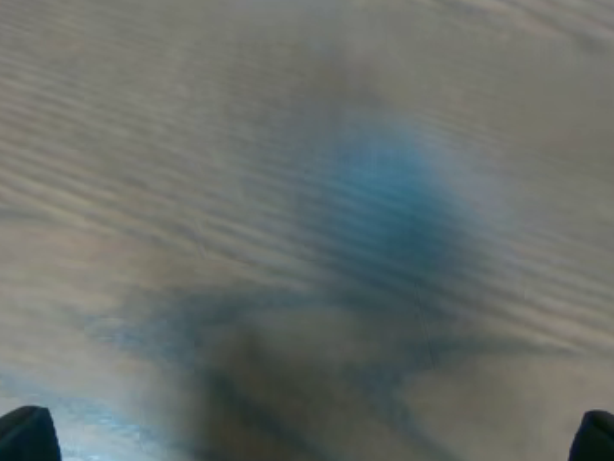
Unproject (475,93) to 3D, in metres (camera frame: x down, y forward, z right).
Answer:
(-0.072, 0.294, 0.089)

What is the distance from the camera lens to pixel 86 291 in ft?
0.745

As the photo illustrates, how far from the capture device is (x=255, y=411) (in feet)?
0.723

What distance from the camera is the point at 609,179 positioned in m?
0.288

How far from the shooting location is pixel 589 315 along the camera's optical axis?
0.847 ft

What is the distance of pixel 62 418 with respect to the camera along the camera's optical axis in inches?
8.22

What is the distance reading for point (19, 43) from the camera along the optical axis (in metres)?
0.263

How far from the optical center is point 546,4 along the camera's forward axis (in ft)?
1.071

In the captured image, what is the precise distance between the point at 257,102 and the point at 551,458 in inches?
8.12

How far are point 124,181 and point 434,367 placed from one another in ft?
0.515

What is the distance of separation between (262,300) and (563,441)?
0.465 feet

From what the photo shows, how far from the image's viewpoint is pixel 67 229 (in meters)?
0.235

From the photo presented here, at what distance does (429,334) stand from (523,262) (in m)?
0.061

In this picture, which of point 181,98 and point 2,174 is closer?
point 2,174

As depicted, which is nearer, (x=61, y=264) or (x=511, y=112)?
(x=61, y=264)

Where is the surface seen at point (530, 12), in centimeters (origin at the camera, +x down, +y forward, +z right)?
(-12.5, 32.1, 12.9)

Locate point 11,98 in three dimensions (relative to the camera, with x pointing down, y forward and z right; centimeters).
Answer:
(-5.9, 25.2, -13.4)

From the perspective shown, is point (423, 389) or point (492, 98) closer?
point (423, 389)

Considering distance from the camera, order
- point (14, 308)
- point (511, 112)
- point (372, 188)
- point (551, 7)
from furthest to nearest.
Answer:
point (551, 7)
point (511, 112)
point (372, 188)
point (14, 308)

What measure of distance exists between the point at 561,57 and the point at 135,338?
27.0 cm

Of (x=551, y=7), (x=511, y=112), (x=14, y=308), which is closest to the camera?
(x=14, y=308)

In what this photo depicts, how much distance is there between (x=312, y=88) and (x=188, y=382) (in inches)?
5.97

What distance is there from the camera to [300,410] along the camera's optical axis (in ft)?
0.732
